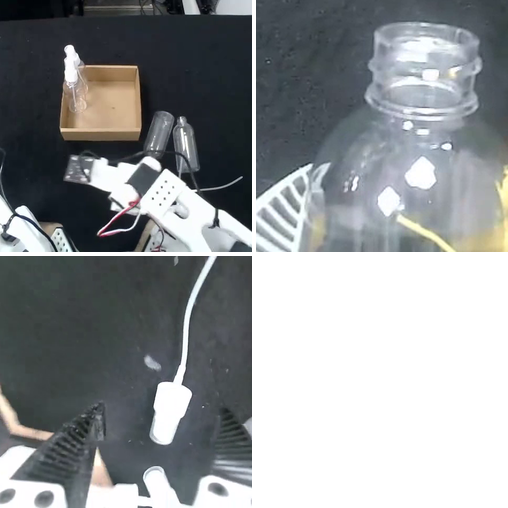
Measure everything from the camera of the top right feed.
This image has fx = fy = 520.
Question: Distance from camera: which is greater, the spot at pixel (281, 6) or the spot at pixel (280, 223)?
Answer: The spot at pixel (281, 6)

Question: Please tell me the depth of the spot at pixel (500, 37) as seen from the camera.
Answer: 20.3cm

Question: The spot at pixel (299, 3) is how far from the spot at pixel (500, 37)?
Answer: 8.0cm

Question: Roughly how far is the spot at pixel (308, 127) from the spot at pixel (301, 38) in the actual scene?
Answer: 3.5cm

Question: how far away is the spot at pixel (301, 38) from the camera in this shot
Answer: 20.3cm

Question: Let me know the depth of the spot at pixel (299, 3).
Answer: 20.5cm

